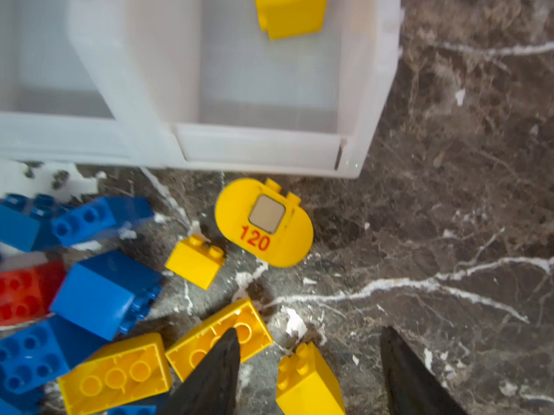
Input: To push the blue brick near (x=109, y=291) off the farther of the photo's left and right edges, which side of it do I poke, right or left? Answer in JSON.
Output: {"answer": "left"}
Input: Using the usual image convention with the origin at the top-left corner, which has a smaller row index: the blue lego near (x=97, y=219) or the blue brick near (x=109, y=291)? Answer in JSON.
Output: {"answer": "the blue lego"}
Input: To grab the blue lego near (x=97, y=219), should the gripper head right or left in the camera's view? Answer in JSON.
Output: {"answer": "left"}
Input: For the blue brick near (x=109, y=291) to be deleted by the crop, which half of the frame should be trimmed off, right or left? Answer in JSON.
Output: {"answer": "left"}
Input: To make the centring error on the yellow brick near (x=125, y=374) worse, should the camera be rotated right or left? Answer in JSON.
Output: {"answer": "right"}
